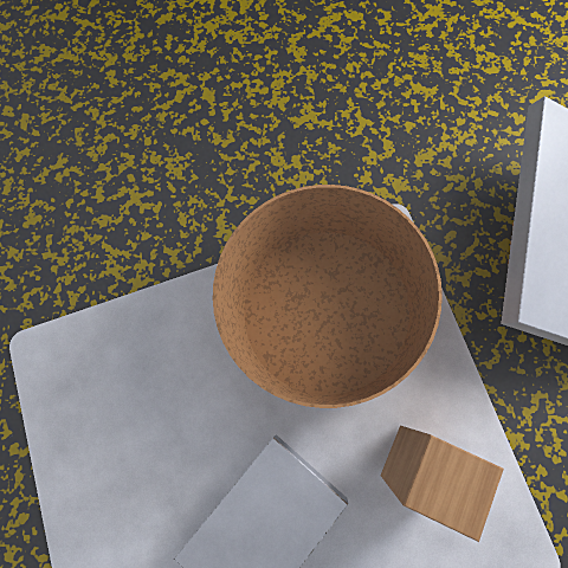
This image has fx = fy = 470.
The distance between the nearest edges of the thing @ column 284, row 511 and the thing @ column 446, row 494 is 3.1 centimetres.
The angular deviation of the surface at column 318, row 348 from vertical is 90 deg.
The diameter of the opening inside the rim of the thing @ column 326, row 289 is 15.3 centimetres.
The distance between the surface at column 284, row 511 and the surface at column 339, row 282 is 18.1 centimetres.
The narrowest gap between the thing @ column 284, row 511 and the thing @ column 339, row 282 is 3.2 centimetres.
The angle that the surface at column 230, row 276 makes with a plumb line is 4 deg.
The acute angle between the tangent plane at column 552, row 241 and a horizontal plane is 23 deg.
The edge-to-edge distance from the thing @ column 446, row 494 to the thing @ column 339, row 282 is 3.1 centimetres.
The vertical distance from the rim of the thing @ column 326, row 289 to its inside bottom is 7.4 centimetres.
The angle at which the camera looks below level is 75 deg.
